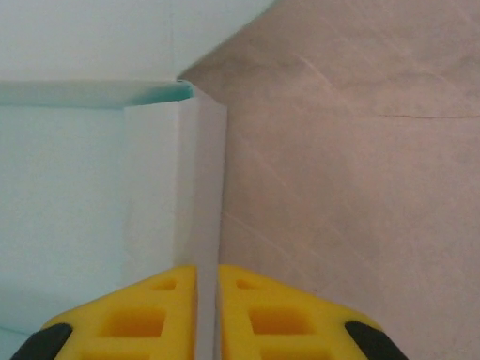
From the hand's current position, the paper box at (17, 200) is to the left.
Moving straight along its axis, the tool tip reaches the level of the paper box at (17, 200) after 2.4 in.
